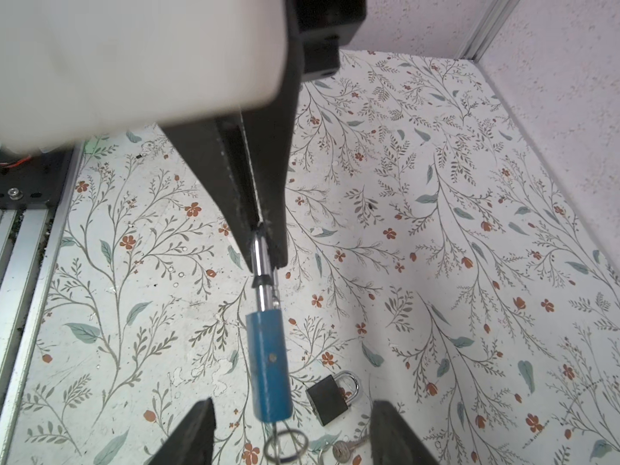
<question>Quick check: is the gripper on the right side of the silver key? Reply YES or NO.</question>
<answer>NO</answer>
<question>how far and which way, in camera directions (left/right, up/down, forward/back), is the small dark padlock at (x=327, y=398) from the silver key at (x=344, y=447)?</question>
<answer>15 mm left, 37 mm up and 9 mm forward</answer>
